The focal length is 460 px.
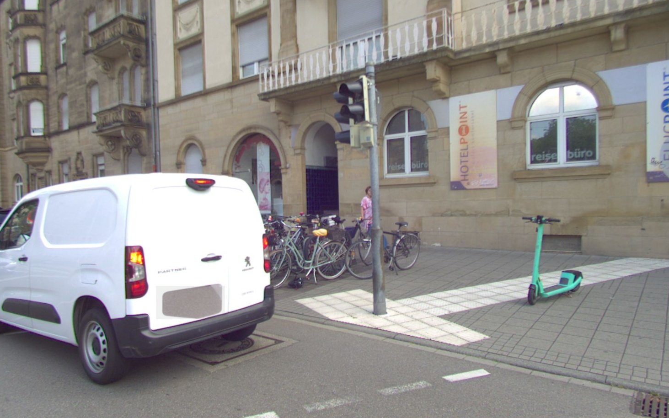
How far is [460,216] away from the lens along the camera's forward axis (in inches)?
452

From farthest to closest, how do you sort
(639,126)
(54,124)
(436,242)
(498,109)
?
(54,124) > (436,242) > (498,109) > (639,126)

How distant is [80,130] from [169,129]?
809cm

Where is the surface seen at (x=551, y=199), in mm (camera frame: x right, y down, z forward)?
(4638, -194, 10326)

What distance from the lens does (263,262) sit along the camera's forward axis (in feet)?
12.6

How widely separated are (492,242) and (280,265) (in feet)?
26.7

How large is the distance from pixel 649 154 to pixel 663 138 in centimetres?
34

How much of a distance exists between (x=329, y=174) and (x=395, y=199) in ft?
12.0

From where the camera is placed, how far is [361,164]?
42.8 ft

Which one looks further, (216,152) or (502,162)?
(216,152)

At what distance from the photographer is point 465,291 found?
282 inches

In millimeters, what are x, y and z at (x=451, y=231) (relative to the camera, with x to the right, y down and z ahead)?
(2849, 543, 11572)

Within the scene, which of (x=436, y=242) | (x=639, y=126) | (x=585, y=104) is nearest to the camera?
(x=639, y=126)

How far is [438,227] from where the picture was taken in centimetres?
1178

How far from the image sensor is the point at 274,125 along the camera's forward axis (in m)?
14.9

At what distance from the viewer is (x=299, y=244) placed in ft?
14.4

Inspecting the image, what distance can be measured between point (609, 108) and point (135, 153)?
58.2ft

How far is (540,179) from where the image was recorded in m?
10.4

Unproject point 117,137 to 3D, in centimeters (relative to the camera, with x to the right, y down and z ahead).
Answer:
(-1026, -326, 2070)

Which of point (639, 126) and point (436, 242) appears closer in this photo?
point (639, 126)

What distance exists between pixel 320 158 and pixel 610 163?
26.7 ft

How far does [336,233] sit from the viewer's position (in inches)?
317

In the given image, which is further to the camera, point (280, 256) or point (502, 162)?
point (502, 162)
